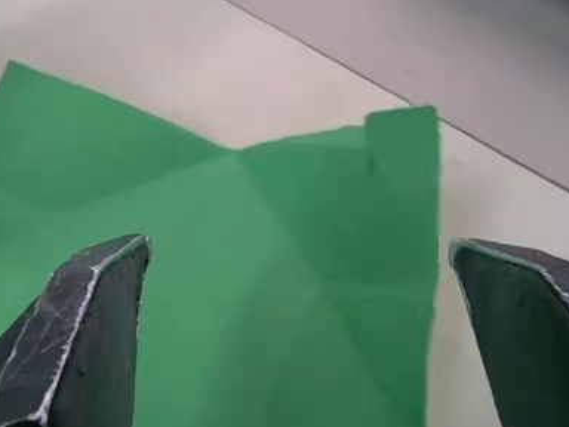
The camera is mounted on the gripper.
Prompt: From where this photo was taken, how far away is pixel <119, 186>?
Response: Roughly 171 millimetres.

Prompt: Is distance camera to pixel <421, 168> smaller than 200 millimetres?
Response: Yes.

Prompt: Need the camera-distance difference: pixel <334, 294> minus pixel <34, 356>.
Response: Roughly 80 millimetres.

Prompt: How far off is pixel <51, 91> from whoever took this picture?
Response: Roughly 196 millimetres.

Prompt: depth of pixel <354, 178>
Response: Roughly 162 millimetres.

